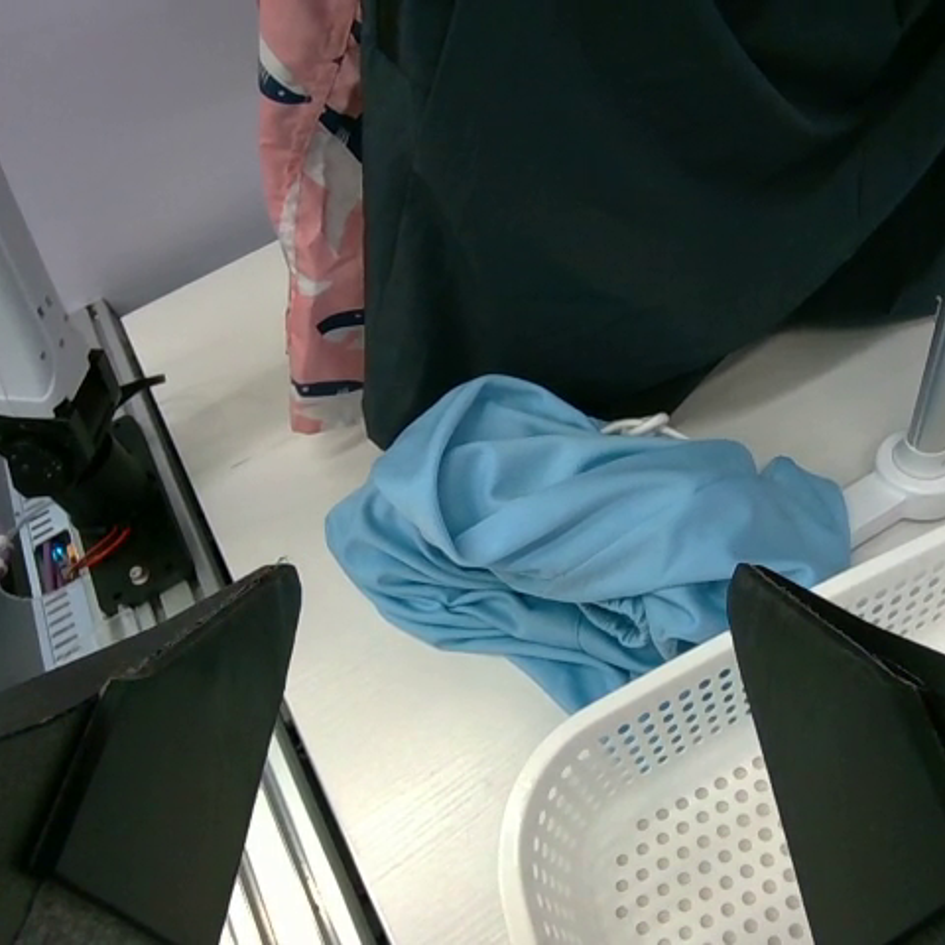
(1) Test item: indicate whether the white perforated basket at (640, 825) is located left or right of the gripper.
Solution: right
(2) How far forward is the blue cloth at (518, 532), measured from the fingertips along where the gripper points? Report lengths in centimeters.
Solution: around 15.0 centimeters
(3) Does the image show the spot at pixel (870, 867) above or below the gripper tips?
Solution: below
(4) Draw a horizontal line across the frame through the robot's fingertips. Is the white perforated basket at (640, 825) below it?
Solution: yes
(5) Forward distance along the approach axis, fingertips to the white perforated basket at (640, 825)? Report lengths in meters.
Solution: around 0.041 meters
